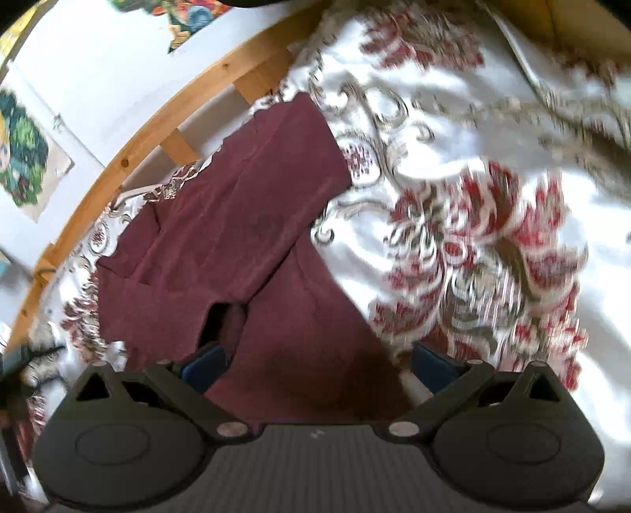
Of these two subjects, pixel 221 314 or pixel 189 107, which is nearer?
pixel 221 314

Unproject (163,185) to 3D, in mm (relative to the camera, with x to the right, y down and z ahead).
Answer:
(-314, -181, 514)

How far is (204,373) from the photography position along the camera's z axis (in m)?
0.103

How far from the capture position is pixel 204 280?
0.316 meters

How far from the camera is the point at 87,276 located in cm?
45.4

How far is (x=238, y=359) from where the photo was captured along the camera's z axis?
246 mm

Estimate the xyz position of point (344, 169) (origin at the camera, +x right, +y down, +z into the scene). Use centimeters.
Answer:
(2.5, -10.5, 28.0)

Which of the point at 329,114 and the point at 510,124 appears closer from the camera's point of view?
the point at 510,124

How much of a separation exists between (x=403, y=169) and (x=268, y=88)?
1.242 ft

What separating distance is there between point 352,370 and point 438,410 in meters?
0.132

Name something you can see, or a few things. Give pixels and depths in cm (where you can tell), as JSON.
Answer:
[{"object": "maroon garment", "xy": [245, 220], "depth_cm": 32.3}, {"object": "posters", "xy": [23, 157]}, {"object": "bedspread", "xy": [473, 166], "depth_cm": 16.9}]

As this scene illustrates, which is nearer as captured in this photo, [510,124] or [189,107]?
[510,124]

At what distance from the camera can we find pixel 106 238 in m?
0.488

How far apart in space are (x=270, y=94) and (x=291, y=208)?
31.1cm

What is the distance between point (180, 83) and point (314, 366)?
0.589 metres

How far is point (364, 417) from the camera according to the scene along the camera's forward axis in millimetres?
169

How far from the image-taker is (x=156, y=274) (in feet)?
1.272

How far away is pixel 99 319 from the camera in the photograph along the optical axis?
40.2 centimetres
